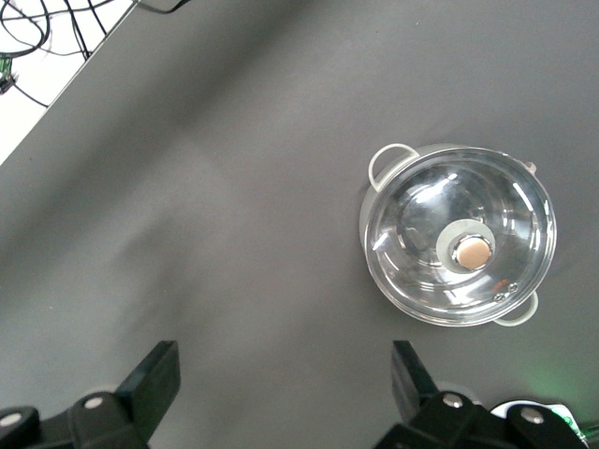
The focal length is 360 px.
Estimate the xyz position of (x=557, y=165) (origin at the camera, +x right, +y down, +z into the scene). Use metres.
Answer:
(0.398, -0.095, 0.559)

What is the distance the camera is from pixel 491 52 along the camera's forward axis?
0.538 m

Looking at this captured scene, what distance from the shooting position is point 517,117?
0.552m

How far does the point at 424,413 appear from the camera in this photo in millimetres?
99

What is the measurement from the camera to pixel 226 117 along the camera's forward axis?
1.973 feet

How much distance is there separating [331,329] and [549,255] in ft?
1.189

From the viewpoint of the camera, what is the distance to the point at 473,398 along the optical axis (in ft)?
2.139

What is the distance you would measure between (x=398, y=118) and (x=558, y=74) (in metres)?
0.239

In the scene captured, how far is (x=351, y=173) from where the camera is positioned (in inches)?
23.49

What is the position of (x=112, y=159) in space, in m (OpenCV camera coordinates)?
(-0.336, -0.118, 0.638)

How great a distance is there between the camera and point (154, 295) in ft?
2.239

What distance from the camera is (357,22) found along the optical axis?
0.551m

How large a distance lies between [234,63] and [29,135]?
400mm

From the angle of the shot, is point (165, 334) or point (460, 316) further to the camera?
point (165, 334)

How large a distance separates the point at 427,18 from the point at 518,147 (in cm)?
24.2

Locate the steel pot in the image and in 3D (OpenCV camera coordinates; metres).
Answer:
[460,245], at (0.180, 0.022, 0.412)

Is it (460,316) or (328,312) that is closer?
(460,316)

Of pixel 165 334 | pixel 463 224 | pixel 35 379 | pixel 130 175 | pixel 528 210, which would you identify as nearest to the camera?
pixel 463 224
